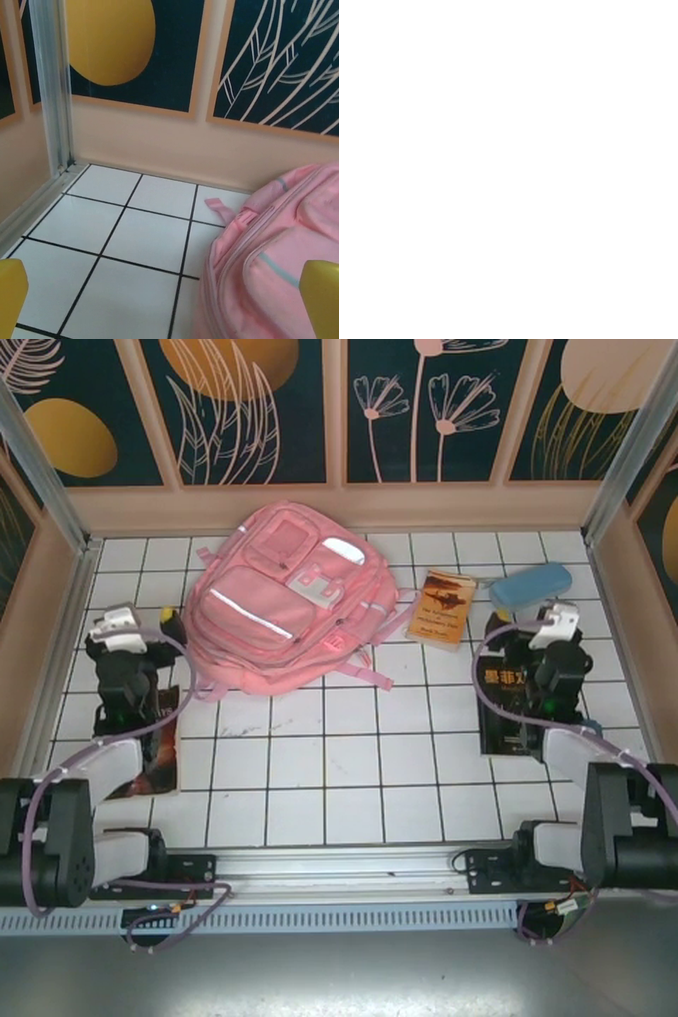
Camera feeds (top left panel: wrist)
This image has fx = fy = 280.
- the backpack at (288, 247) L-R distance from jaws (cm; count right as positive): 13.7
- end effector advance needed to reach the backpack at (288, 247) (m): 0.164
